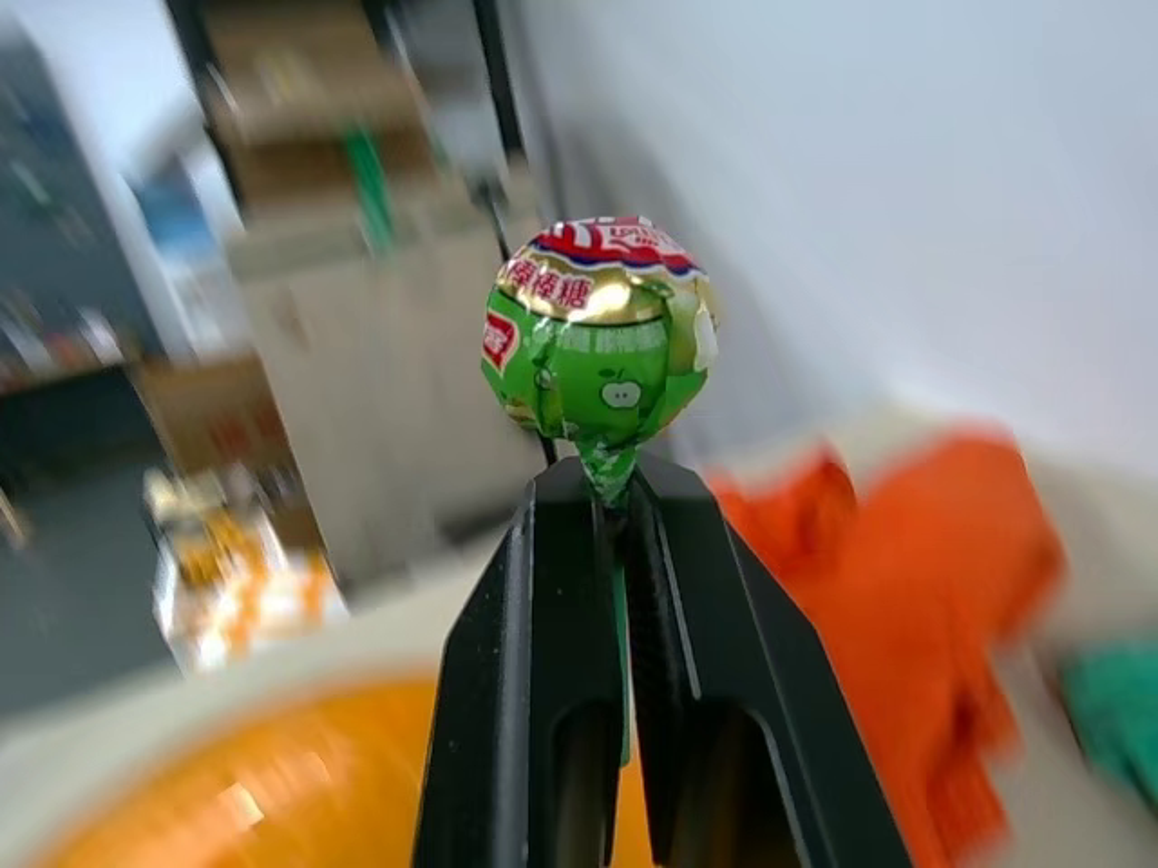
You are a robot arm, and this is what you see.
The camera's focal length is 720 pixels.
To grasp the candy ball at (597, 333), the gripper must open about 2.6cm.
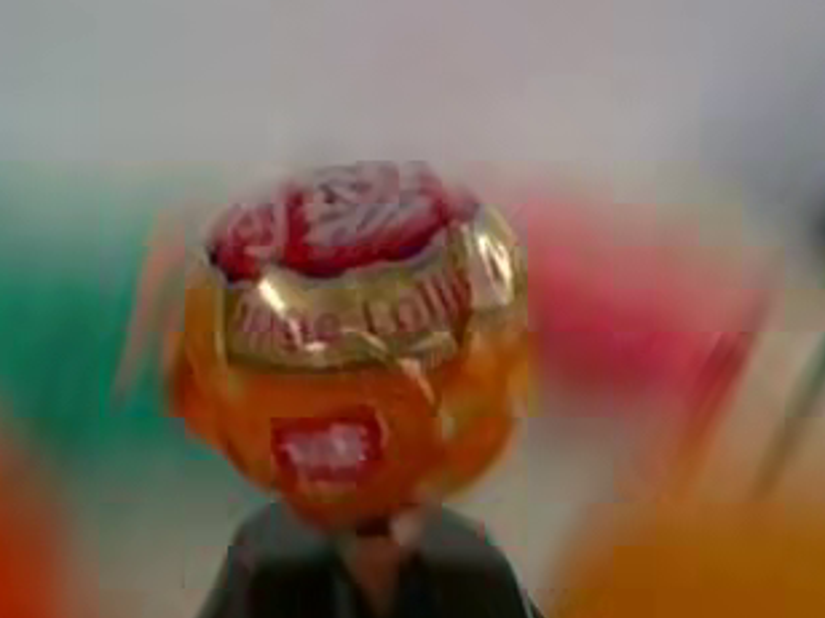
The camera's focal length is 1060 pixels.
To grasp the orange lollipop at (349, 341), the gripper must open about 2.8cm.
